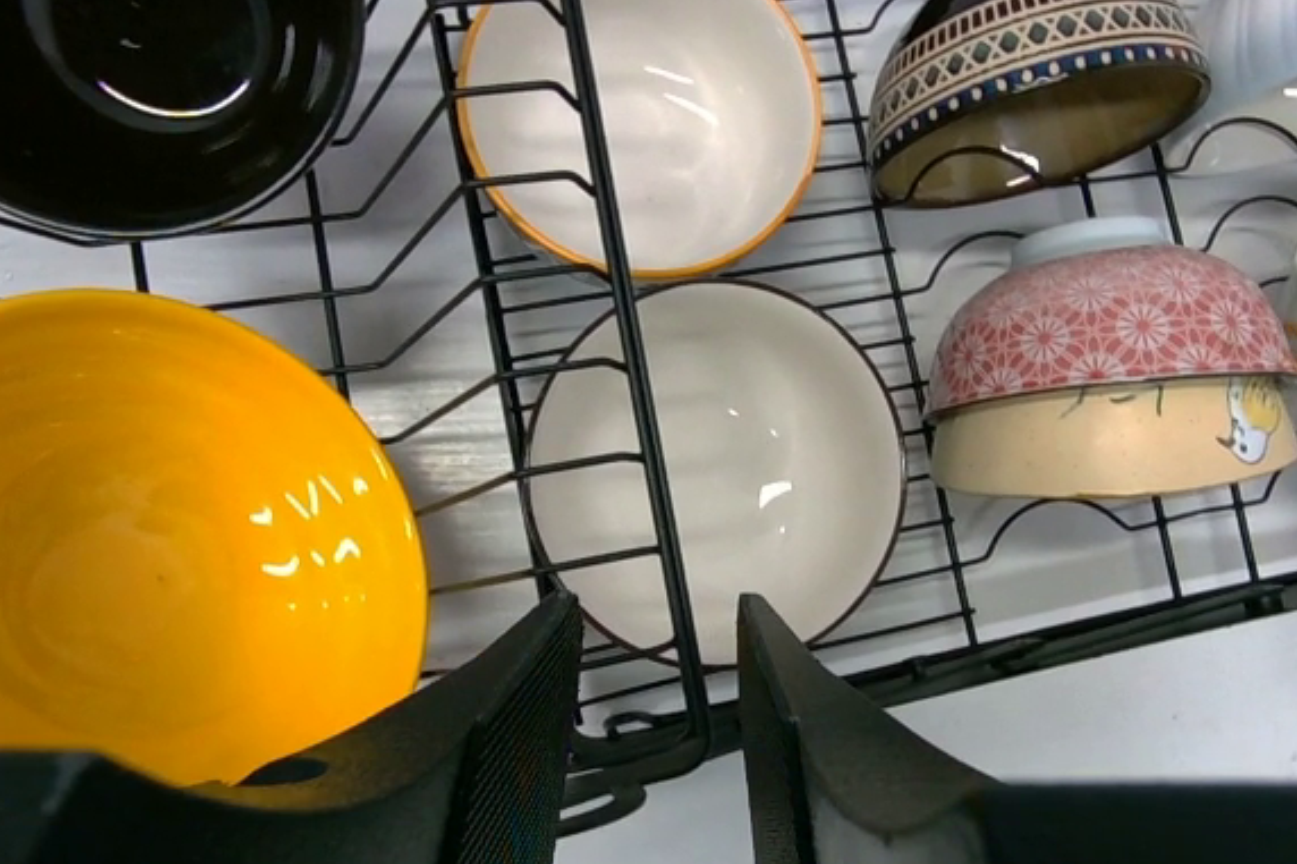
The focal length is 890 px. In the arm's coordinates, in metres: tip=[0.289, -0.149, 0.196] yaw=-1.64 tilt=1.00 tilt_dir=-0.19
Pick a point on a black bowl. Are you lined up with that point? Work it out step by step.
Black bowl: at (153, 91)
Going straight down, the gripper lands at: (602, 605)
Offset right in the image: about -0.126 m
Offset up in the image: about 0.136 m
Image right, in the arm's axes = (cos(yaw), sin(yaw)) = (cos(-1.64), sin(-1.64)) = (-0.069, -0.998)
Image up, in the arm's axes = (-sin(yaw), cos(yaw)) = (0.998, -0.069)
Move = offset right * image right + offset up * image up = -0.126 * (-0.069, -0.998) + 0.136 * (0.998, -0.069) = (0.144, 0.116) m
Target = tip + move = (0.289, -0.149) + (0.144, 0.116) = (0.433, -0.033) m
Length of the move = sqrt(0.144^2 + 0.116^2) = 0.185 m
Lined up (within 0.02 m)? 0.185 >= 0.02, so no
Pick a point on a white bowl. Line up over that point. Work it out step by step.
White bowl: at (776, 418)
Going straight down, the gripper lands at: (602, 605)
Offset right in the image: about 0.059 m
Offset up in the image: about 0.063 m
Image right, in the arm's axes = (cos(yaw), sin(yaw)) = (cos(-1.64), sin(-1.64)) = (-0.069, -0.998)
Image up, in the arm's axes = (-sin(yaw), cos(yaw)) = (0.998, -0.069)
Move = offset right * image right + offset up * image up = 0.059 * (-0.069, -0.998) + 0.063 * (0.998, -0.069) = (0.059, -0.063) m
Target = tip + move = (0.289, -0.149) + (0.059, -0.063) = (0.348, -0.212) m
Length of the move = sqrt(0.059^2 + (-0.063)^2) = 0.086 m
Lined up before moving (within 0.02 m)? 0.086 >= 0.02, so no
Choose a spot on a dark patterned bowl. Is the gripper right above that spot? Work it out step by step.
Dark patterned bowl: at (1039, 69)
Going straight down, the gripper lands at: (602, 605)
Offset right in the image: about 0.120 m
Offset up in the image: about 0.159 m
Image right, in the arm's axes = (cos(yaw), sin(yaw)) = (cos(-1.64), sin(-1.64)) = (-0.069, -0.998)
Image up, in the arm's axes = (-sin(yaw), cos(yaw)) = (0.998, -0.069)
Move = offset right * image right + offset up * image up = 0.120 * (-0.069, -0.998) + 0.159 * (0.998, -0.069) = (0.150, -0.131) m
Target = tip + move = (0.289, -0.149) + (0.150, -0.131) = (0.439, -0.280) m
Length of the move = sqrt(0.150^2 + (-0.131)^2) = 0.199 m
Lined up (within 0.02 m)? 0.199 >= 0.02, so no
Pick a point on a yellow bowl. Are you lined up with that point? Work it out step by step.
Yellow bowl: at (198, 577)
Going straight down, the gripper lands at: (602, 605)
Offset right in the image: about -0.103 m
Offset up in the image: about 0.006 m
Image right, in the arm's axes = (cos(yaw), sin(yaw)) = (cos(-1.64), sin(-1.64)) = (-0.069, -0.998)
Image up, in the arm's axes = (-sin(yaw), cos(yaw)) = (0.998, -0.069)
Move = offset right * image right + offset up * image up = -0.103 * (-0.069, -0.998) + 0.006 * (0.998, -0.069) = (0.013, 0.102) m
Target = tip + move = (0.289, -0.149) + (0.013, 0.102) = (0.302, -0.047) m
Length of the move = sqrt(0.013^2 + 0.102^2) = 0.103 m
Lined up (within 0.02 m)? 0.103 >= 0.02, so no
